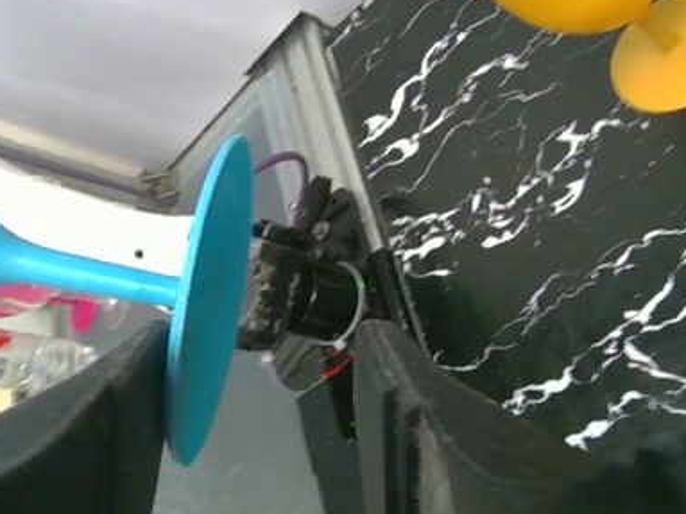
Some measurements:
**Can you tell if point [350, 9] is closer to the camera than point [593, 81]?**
No

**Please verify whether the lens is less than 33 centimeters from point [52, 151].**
No

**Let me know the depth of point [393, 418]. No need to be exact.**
Looks like 11 centimeters.

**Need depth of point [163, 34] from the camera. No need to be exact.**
The depth is 68 centimeters.

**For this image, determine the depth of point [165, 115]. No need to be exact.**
Roughly 77 centimeters from the viewpoint.

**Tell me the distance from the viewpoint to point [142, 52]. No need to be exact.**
About 69 centimeters from the camera.

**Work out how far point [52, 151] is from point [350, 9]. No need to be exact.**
Somewhere around 35 centimeters.

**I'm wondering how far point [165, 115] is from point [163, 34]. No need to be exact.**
Roughly 11 centimeters in a straight line.

